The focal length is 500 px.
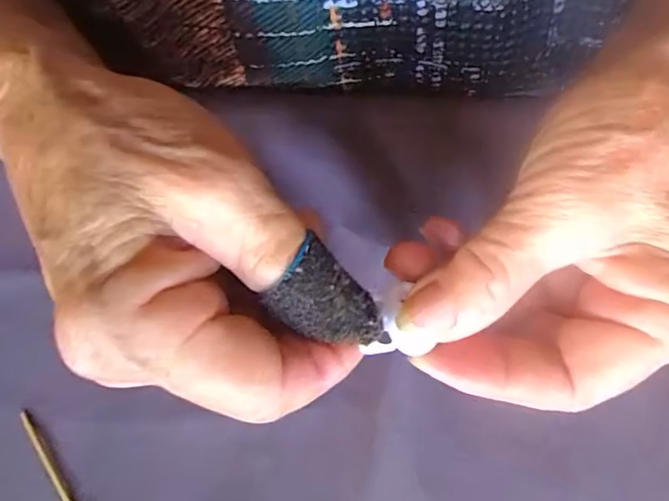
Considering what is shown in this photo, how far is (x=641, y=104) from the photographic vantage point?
0.12m

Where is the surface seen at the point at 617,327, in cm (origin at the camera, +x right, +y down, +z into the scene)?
(7.5, 2.0, 12.7)

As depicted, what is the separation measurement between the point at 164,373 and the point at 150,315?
1.3 centimetres

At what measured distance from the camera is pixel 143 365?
0.12 metres

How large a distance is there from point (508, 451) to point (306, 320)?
9.8 centimetres

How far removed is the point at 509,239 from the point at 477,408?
3.15 inches

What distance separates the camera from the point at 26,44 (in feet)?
0.46

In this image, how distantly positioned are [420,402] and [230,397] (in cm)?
8.2

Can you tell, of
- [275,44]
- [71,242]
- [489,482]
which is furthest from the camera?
[275,44]

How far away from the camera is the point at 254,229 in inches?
4.88

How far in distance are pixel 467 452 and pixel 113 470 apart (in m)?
0.12

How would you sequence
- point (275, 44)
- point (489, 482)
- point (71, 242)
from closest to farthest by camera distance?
point (71, 242), point (489, 482), point (275, 44)

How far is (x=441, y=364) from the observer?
0.449 feet

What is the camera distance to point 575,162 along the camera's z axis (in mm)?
124

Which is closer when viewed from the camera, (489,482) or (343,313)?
(343,313)

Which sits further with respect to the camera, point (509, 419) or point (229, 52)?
point (229, 52)

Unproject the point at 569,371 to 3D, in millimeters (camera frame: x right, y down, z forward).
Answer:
(64, 33, 131)

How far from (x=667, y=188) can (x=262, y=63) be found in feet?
0.52

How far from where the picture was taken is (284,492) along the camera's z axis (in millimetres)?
177

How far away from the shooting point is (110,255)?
0.379ft

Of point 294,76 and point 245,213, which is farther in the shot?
point 294,76

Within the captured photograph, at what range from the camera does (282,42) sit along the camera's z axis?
0.20 metres

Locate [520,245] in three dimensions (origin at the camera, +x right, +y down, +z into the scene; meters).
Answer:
(0.049, -0.001, 0.126)
